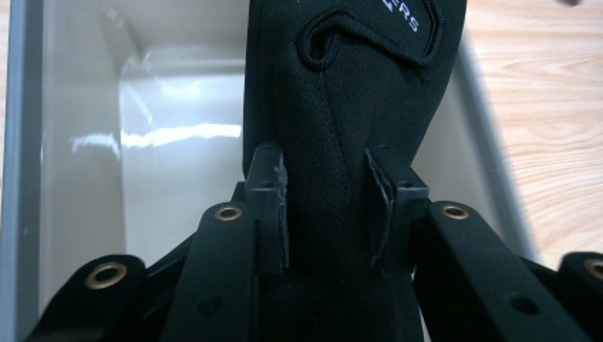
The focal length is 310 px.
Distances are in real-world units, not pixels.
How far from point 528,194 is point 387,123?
240 millimetres

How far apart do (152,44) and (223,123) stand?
0.07 metres

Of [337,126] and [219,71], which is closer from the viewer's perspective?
[337,126]

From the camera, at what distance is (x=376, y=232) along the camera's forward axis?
8.5 cm

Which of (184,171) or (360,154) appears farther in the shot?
(184,171)

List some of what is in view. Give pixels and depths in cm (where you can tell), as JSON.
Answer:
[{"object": "tray", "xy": [84, 156]}, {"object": "pouch", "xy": [334, 128], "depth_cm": 8.8}]

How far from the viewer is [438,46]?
0.10 meters

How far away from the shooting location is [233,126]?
0.22 metres

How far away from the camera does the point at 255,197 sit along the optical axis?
0.08m

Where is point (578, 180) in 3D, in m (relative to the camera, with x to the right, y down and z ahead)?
(0.257, 0.008, 0.285)

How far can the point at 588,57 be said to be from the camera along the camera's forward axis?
334 millimetres

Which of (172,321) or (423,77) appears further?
(423,77)

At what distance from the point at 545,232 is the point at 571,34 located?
232 mm

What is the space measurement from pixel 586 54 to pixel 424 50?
1.207ft

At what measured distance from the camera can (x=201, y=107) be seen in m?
0.21

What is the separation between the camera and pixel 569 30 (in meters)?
0.34

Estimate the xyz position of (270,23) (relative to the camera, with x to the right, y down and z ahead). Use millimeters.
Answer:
(-9, -42, 88)

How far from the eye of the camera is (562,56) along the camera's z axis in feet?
1.06
